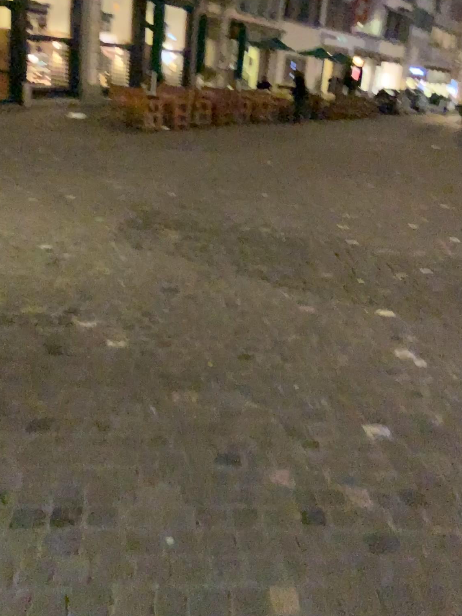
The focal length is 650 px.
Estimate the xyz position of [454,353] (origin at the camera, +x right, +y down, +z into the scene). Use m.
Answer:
(1.12, 0.23, 3.22)

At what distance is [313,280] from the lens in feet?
13.9

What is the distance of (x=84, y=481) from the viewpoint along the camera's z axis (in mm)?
2051

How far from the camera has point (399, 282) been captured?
4.28 m

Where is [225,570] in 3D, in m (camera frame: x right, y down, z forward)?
(-0.01, 0.69, 1.74)

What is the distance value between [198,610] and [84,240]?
3659mm

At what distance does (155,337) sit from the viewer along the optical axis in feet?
10.4

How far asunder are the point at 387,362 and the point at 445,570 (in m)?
1.35

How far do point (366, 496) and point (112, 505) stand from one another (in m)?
0.79

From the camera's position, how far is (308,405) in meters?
2.62

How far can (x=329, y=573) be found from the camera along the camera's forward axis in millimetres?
1750

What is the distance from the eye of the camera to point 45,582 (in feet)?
5.43

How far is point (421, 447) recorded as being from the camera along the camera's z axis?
93.2 inches

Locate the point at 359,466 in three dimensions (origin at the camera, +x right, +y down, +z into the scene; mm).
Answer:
(443, 543, 2233)

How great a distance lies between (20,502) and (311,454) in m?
0.97

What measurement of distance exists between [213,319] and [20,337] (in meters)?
0.97

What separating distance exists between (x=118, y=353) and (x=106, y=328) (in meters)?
0.30

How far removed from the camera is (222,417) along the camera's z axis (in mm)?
2489
